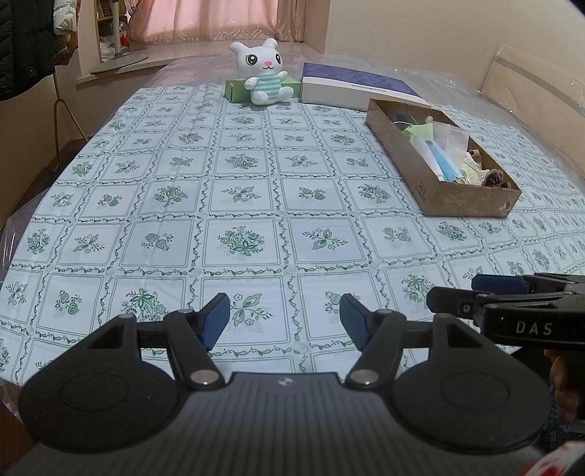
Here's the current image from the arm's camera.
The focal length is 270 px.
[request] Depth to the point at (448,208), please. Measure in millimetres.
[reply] 368
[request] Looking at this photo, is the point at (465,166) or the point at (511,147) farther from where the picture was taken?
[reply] point at (511,147)
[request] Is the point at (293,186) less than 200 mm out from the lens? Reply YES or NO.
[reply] NO
